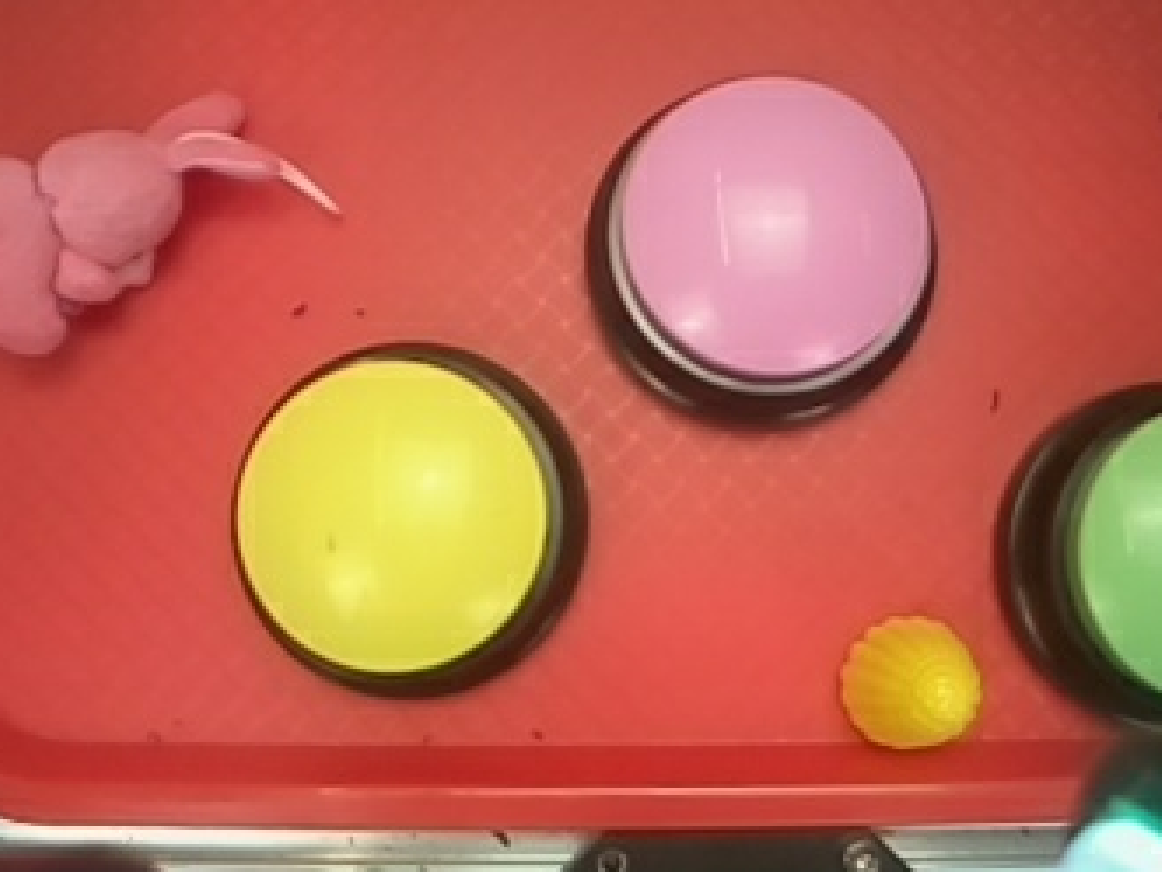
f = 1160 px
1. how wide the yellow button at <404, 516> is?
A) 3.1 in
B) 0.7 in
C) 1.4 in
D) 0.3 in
A
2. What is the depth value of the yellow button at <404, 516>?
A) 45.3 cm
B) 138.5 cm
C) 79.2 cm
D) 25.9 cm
D
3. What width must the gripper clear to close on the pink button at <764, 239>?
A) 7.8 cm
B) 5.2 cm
A
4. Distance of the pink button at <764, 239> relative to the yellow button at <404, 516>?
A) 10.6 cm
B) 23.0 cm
A
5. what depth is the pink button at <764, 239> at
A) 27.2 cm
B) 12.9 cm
A
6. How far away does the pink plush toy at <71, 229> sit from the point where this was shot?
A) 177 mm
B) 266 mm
B
